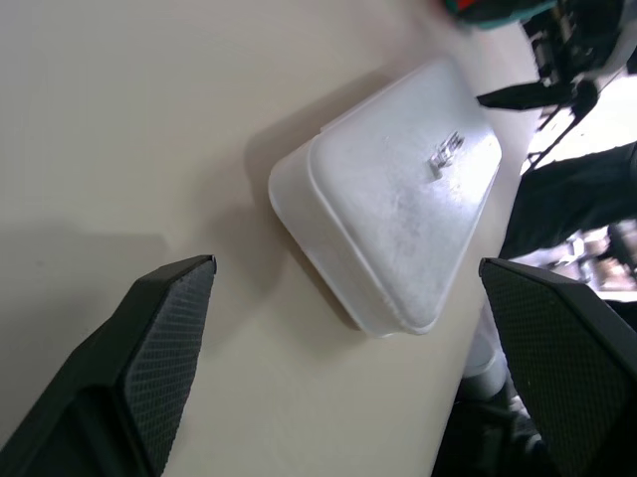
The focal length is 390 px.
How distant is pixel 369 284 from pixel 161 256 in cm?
6.7

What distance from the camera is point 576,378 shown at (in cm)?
6.5

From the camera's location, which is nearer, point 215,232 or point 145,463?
point 145,463

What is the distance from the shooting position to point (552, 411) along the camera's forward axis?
7.1 centimetres

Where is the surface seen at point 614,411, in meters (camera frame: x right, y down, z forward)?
(0.045, 0.026, 0.058)

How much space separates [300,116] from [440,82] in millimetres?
93

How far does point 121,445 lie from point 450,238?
14.4 centimetres

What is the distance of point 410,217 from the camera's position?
151 mm

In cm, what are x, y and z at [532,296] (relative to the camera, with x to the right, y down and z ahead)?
(4.4, 1.2, 8.0)

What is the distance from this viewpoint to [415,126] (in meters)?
0.176

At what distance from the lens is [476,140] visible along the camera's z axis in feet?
0.762

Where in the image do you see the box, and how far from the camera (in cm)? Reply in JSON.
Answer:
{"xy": [397, 228], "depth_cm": 14.2}

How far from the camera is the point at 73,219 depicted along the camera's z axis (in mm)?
98

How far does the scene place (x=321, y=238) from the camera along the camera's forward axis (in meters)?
0.132

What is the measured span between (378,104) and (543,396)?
0.399 feet

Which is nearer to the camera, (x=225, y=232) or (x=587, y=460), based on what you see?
(x=587, y=460)

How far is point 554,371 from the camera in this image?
71 mm
